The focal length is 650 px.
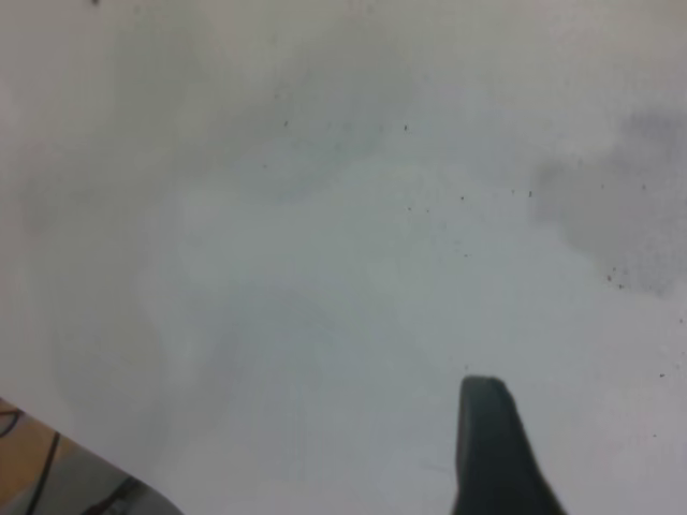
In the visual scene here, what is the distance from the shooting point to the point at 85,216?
0.301 metres

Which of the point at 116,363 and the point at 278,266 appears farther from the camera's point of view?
the point at 116,363

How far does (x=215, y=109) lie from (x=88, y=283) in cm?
11.9

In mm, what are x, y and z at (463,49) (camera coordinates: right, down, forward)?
(40, -68, 209)

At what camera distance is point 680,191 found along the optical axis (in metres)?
0.199

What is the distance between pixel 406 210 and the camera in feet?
0.777

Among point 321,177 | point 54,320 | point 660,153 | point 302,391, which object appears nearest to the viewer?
point 660,153

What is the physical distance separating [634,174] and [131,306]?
0.732ft

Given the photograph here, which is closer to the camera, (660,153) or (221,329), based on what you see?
(660,153)

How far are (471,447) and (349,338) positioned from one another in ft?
0.558

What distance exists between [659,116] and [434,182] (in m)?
0.072

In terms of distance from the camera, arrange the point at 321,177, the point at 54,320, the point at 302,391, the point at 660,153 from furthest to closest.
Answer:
the point at 54,320 > the point at 302,391 > the point at 321,177 > the point at 660,153

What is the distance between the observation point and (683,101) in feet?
0.624

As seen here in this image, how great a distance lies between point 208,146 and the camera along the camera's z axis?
10.25 inches

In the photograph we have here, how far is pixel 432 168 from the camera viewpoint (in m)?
0.227

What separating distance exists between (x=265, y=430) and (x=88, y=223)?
126 millimetres

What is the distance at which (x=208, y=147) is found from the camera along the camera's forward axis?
0.855ft

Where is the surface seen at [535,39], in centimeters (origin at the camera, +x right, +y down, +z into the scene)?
(6.0, -6.8, 20.0)

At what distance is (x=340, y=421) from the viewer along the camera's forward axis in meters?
0.285

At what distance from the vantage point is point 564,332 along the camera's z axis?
0.230m

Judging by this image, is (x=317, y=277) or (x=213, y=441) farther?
(x=213, y=441)

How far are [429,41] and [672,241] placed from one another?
0.099 m

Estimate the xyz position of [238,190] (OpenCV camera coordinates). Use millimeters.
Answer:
(-40, -29, 262)
